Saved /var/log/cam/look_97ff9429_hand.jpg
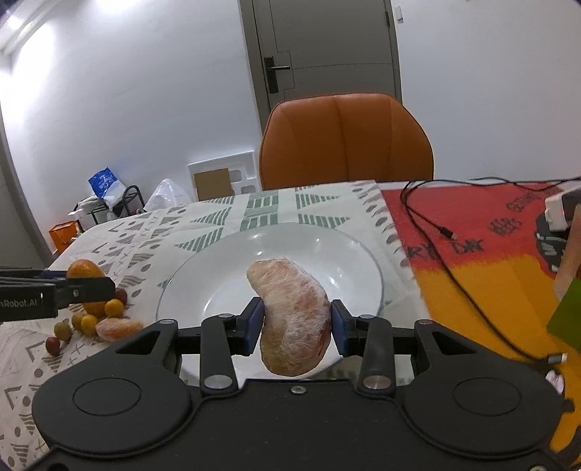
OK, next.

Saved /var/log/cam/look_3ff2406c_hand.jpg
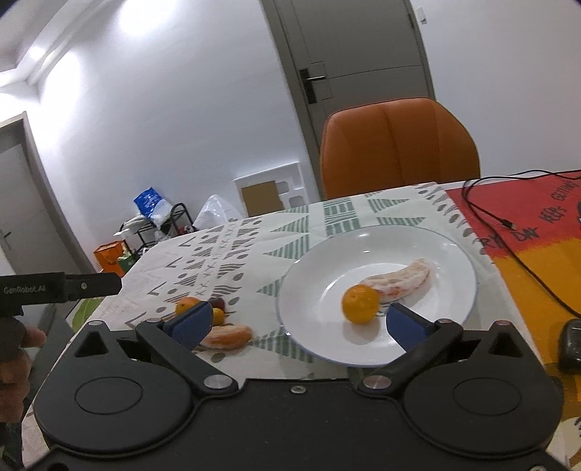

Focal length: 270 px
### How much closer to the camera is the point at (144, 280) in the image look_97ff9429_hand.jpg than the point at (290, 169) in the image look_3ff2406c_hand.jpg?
141.4cm.

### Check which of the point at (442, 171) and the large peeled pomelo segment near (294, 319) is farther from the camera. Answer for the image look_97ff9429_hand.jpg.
The point at (442, 171).

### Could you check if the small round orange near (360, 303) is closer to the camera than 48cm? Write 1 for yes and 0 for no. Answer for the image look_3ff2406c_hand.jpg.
1

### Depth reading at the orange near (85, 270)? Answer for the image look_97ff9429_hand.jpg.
16.7cm.

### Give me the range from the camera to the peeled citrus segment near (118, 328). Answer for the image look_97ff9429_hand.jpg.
23.1cm.

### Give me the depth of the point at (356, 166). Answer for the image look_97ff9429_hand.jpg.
74.5cm.

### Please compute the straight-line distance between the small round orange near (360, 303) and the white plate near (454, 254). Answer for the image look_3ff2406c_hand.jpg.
12.2cm.

